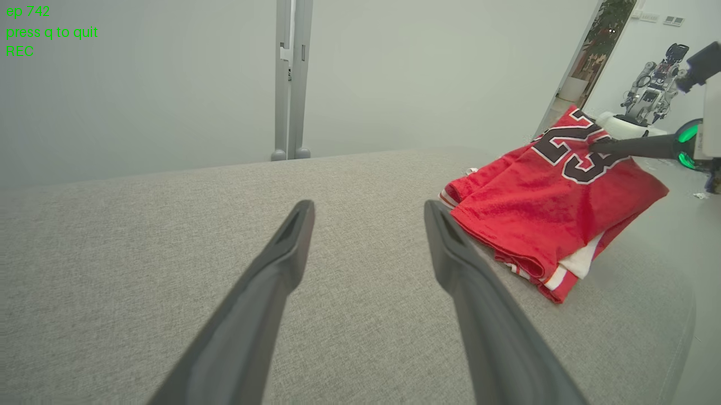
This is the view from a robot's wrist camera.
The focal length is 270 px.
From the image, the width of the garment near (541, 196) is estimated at 19cm.
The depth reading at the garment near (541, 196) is 32cm.
